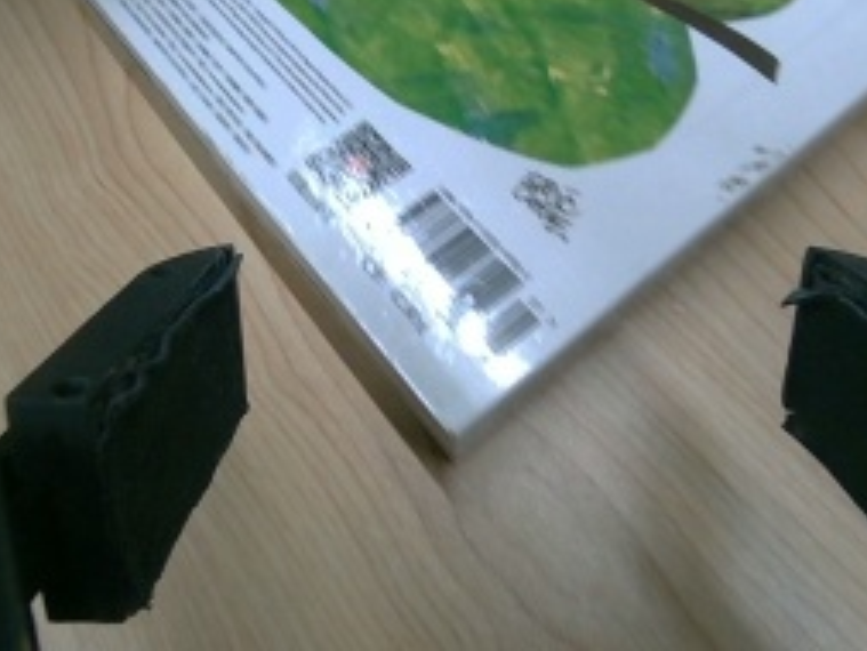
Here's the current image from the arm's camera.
Judging by the image, how wide do you think the QR code @ column 358, row 162 is (mm)? Roughly is fine. Write numbers in words. Answer: Fifteen millimetres.
